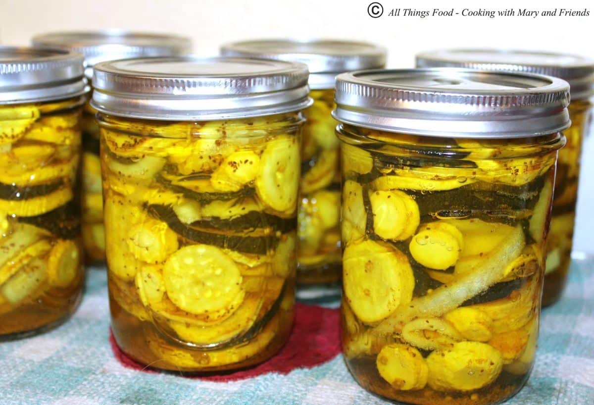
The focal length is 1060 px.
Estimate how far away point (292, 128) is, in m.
0.45
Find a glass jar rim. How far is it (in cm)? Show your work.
Position in the image: (454, 144)
Edges: (338, 137), (561, 148)
Size in pixels = √((561 - 338)² + (148 - 137)²) = 223 px
Actual size ≈ 8.5 cm
Depth = focal length × actual size / size in pixels = 1060 × 8.5 / 223 = 40.4 cm
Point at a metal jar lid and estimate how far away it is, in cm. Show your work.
Position in the image: (454, 103)
Edges: (336, 98), (566, 107)
Size in pixels = √((566 - 336)² + (107 - 98)²) = 230 px
Actual size ≈ 8.7 cm
Depth = focal length × actual size / size in pixels = 1060 × 8.7 / 230 = 40.1 cm
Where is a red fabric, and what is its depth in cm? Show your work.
Position in the image: (291, 356)
Edges: (123, 365), (339, 336)
Size in pixels = √((339 - 123)² + (365 - 336)²) = 218 px
Actual size ≈ 9.9 cm
Depth = focal length × actual size / size in pixels = 1060 × 9.9 / 218 = 48.1 cm
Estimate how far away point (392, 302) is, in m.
0.42
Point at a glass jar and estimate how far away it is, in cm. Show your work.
Position in the image: (201, 206)
Edges: (198, 59), (201, 371)
Size in pixels = √((201 - 198)² + (371 - 59)²) = 312 px
Actual size ≈ 12.8 cm
Depth = focal length × actual size / size in pixels = 1060 × 12.8 / 312 = 43.5 cm
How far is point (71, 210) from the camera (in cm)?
49.1
